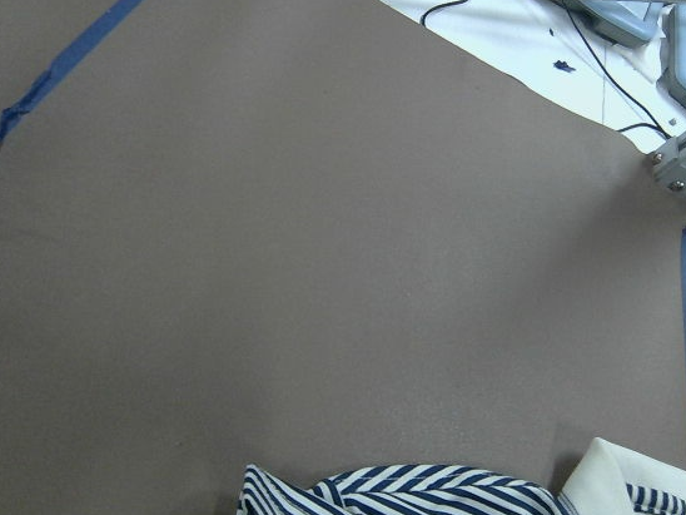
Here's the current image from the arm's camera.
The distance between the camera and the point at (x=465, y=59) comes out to 42.8 centimetres.
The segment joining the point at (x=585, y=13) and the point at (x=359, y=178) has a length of 58.6 centimetres.
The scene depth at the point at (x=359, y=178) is 33.1 centimetres.
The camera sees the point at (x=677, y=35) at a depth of 78.7 centimetres.
